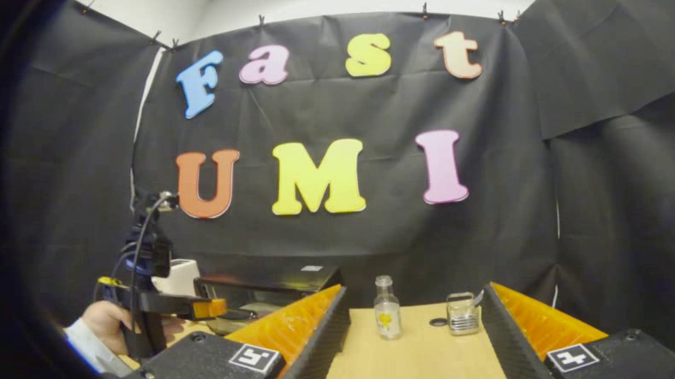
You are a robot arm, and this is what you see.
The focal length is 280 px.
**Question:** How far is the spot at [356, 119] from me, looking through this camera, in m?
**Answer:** approx. 0.995 metres

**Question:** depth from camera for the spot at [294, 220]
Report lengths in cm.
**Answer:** approx. 99.9 centimetres

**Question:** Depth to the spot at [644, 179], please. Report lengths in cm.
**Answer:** approx. 36.9 centimetres

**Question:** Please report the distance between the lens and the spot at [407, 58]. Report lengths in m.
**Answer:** approx. 0.975 metres

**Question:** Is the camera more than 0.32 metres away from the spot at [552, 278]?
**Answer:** yes

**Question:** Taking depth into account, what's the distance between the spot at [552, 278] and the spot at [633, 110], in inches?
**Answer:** approx. 29.7 inches

